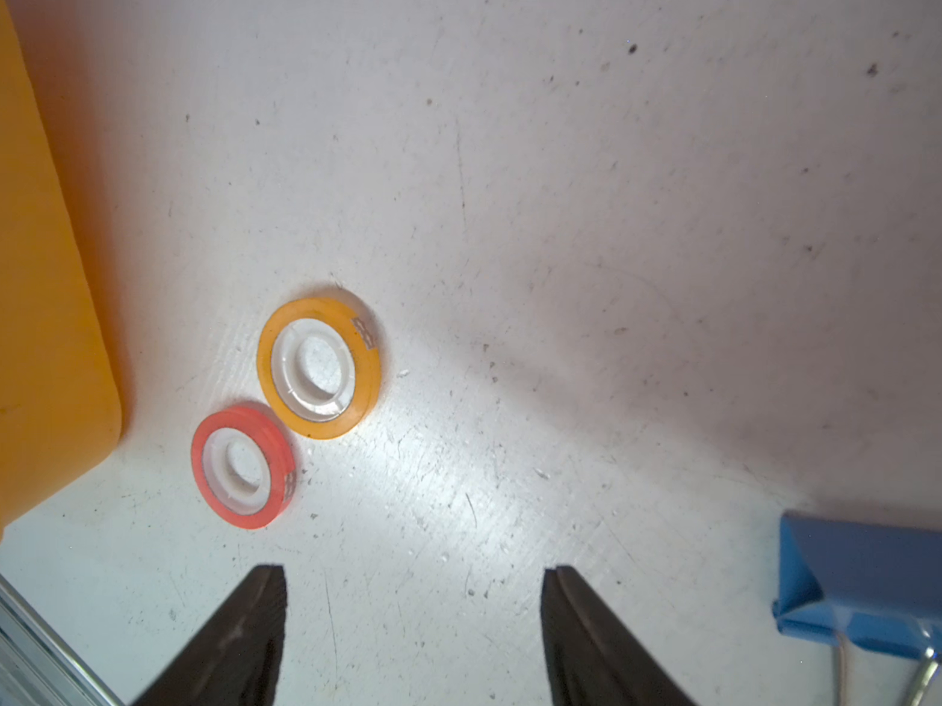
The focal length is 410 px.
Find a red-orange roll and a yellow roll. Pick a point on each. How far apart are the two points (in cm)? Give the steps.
Red-orange roll: pixel (246, 515), depth ≈ 19.0 cm
Yellow roll: pixel (327, 425), depth ≈ 16.5 cm
Offset across the image ≈ 6.2 cm
Depth offset = 19.0 - 16.5 = 2.5 cm
Straight-line distance = √(offset across the image² + depth offset²) = √(6.2² + 2.5²) = 6.7 cm
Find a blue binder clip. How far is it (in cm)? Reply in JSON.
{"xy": [887, 581], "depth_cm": 10.3}
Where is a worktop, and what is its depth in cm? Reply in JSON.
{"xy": [613, 251], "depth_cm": 12.7}
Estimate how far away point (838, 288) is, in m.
0.110
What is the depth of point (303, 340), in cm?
16.7
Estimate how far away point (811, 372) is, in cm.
11.5
